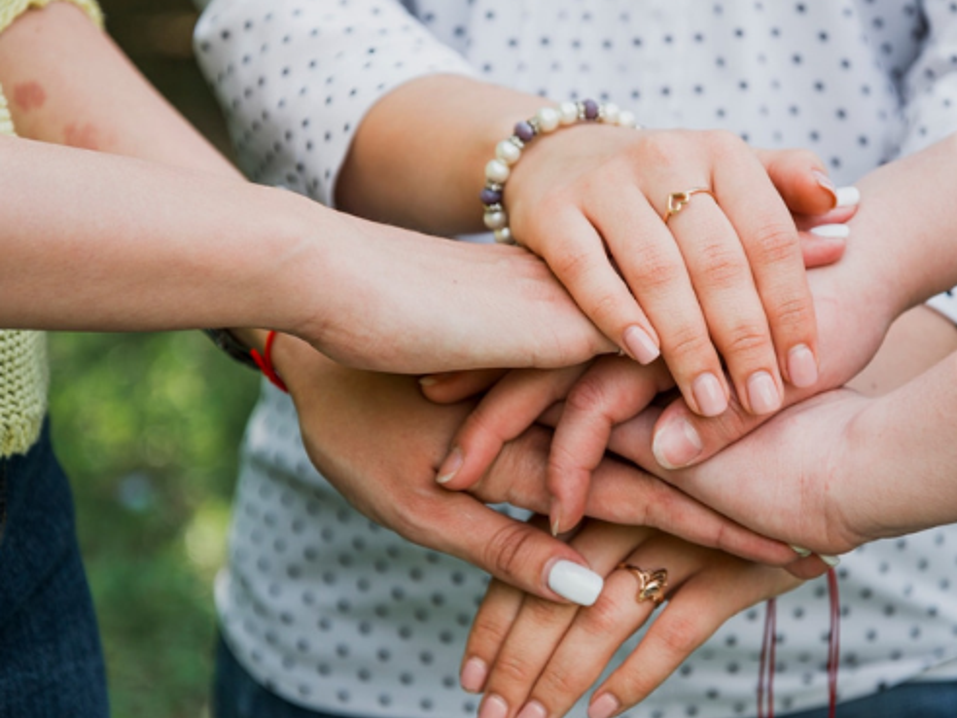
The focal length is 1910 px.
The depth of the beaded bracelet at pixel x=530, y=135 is 25.8 in.
